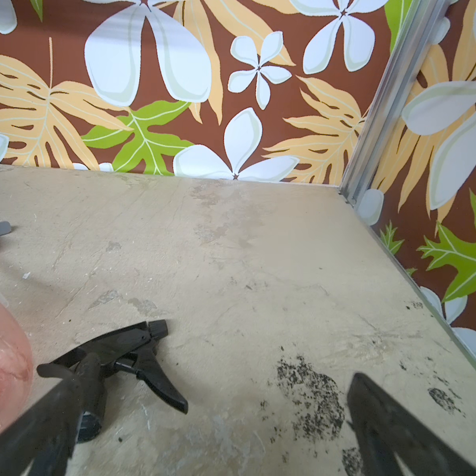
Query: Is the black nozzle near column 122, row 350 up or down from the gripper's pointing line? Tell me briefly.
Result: Move the gripper down.
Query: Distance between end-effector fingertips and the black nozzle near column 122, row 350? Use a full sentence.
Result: The gap between the jaw tips and the black nozzle near column 122, row 350 is about 5.0 inches.
